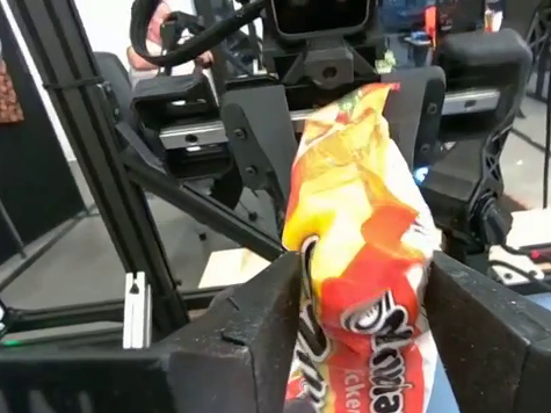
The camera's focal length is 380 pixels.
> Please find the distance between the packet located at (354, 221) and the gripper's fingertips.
About 2 cm
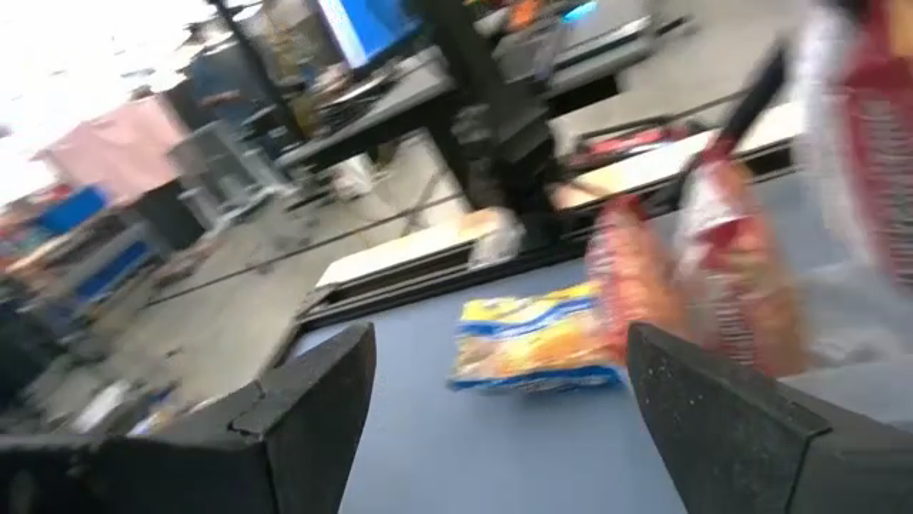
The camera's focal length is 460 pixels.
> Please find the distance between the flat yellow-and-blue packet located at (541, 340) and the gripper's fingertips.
About 25 cm
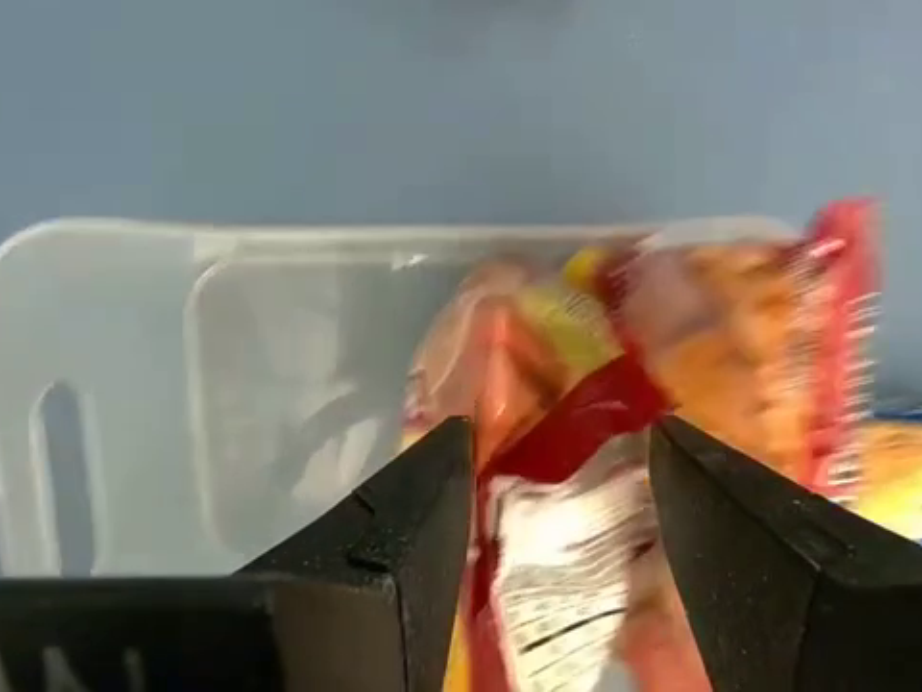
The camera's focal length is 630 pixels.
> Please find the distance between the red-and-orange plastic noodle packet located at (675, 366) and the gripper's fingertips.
About 4 cm
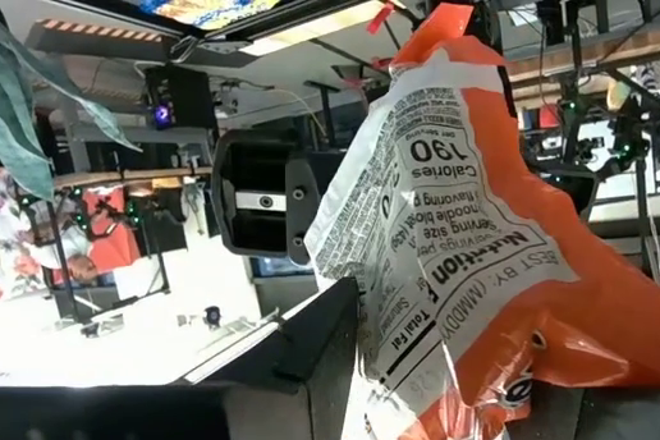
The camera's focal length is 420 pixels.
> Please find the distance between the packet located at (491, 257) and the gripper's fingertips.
About 3 cm
